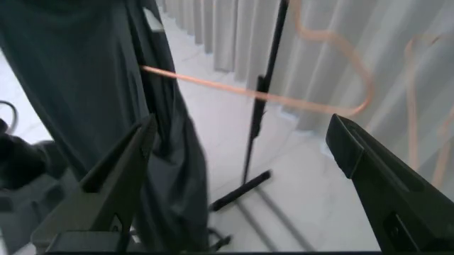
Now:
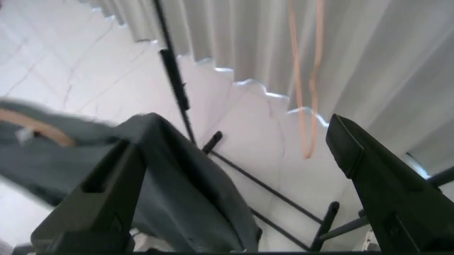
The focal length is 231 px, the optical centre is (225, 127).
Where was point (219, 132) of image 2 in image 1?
[268, 171]
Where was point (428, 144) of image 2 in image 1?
out of view
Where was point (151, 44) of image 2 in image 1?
[227, 75]
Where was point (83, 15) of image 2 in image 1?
[178, 38]
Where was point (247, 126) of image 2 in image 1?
[298, 175]
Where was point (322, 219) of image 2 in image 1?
out of view
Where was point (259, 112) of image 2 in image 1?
[313, 166]
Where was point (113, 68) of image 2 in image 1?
[189, 85]
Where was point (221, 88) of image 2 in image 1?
[281, 131]
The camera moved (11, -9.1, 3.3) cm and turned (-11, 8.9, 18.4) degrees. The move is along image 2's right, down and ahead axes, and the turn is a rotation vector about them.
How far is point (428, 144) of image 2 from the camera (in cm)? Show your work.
In image 1: out of view, so can't triangulate
Depth: about 107.4 cm
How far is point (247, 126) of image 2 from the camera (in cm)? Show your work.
In image 1: (298, 175)
Lens distortion: small
Without the rotation = (298, 175) rotated by (11, -8.9, -18.4) degrees = (264, 111)
Shift in x = 264 - 247 = 17 px
Pixels from centre = 264 - 225 = 39 px
Depth = (focal length * move right - pixels from centre * move ahead) / shift = (231 * 11 - 39 * 3.3) / 17 = (2541 - 128.7) / 17 = 2412.3 / 17 = 141.9 cm
